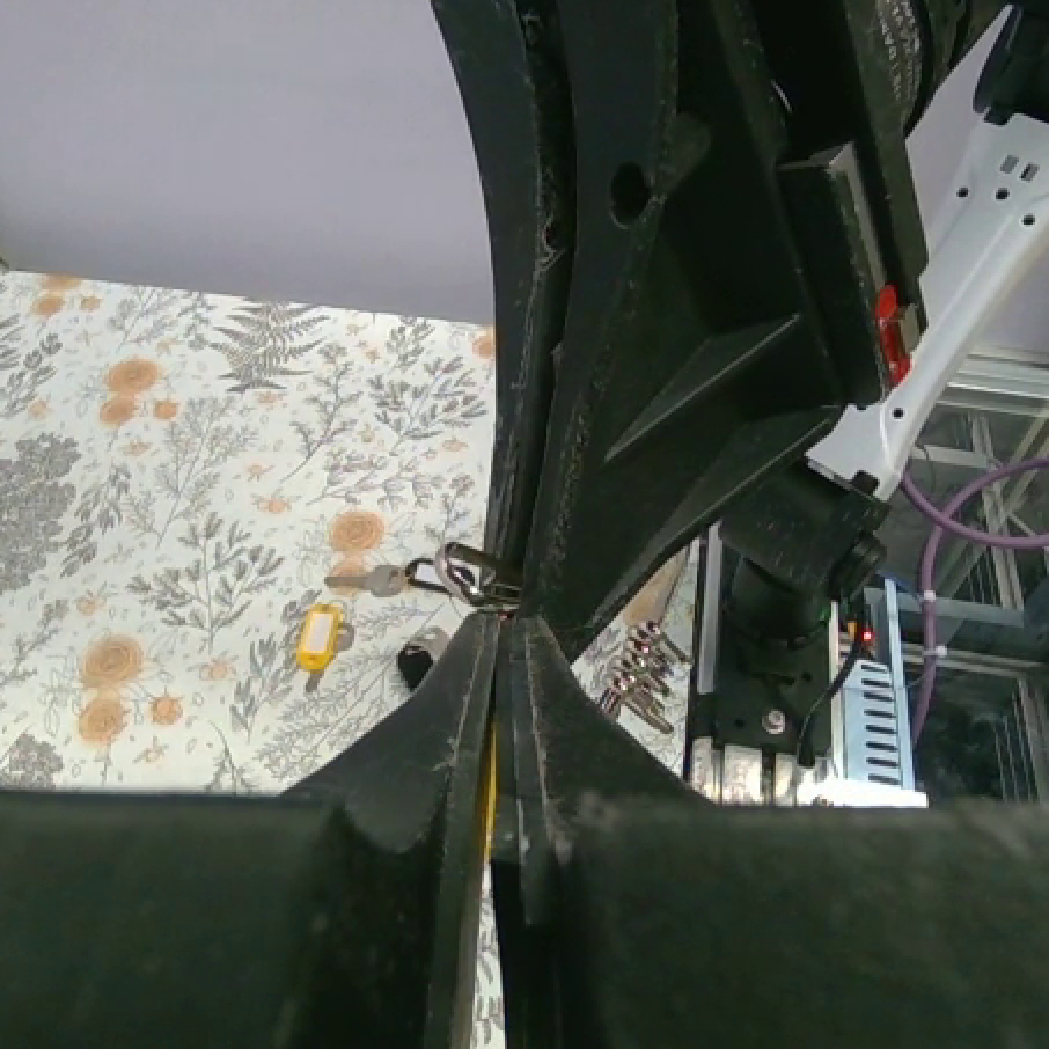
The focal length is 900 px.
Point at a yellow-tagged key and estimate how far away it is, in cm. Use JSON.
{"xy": [320, 628], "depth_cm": 58.6}
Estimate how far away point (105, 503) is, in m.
0.661
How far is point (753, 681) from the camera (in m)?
0.558
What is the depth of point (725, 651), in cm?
57.1
